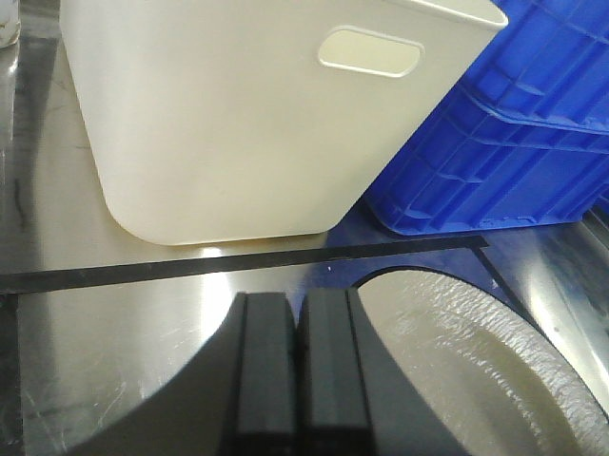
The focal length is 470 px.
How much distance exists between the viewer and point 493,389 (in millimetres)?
360

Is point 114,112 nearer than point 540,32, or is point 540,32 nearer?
point 114,112

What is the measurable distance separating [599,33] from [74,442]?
45.8 cm

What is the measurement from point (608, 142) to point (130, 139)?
50.2 cm

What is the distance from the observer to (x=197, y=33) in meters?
0.220

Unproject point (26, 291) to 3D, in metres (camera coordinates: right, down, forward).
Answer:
(-0.168, 0.053, 0.296)

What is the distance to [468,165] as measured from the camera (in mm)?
447

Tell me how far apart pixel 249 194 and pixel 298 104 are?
0.081 meters

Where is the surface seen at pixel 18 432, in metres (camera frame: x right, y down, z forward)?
(-0.142, 0.117, 0.243)

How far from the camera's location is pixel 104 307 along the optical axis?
1.024ft

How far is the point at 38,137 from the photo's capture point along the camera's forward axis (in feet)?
1.257

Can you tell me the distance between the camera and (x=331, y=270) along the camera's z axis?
421 mm

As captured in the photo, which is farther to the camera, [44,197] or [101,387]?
[44,197]

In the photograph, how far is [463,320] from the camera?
0.374 m

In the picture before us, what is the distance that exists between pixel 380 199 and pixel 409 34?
242 millimetres

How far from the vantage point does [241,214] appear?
1.133 ft

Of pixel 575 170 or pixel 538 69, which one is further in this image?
pixel 575 170

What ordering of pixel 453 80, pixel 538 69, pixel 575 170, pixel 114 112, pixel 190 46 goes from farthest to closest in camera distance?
pixel 575 170, pixel 538 69, pixel 453 80, pixel 114 112, pixel 190 46

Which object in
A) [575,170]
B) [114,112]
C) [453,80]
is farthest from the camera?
[575,170]

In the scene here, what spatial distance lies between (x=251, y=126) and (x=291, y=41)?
5.9 cm

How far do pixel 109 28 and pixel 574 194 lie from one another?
59.5 centimetres

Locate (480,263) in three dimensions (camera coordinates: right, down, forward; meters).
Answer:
(0.212, 0.065, 0.538)

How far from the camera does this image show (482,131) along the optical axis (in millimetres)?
411
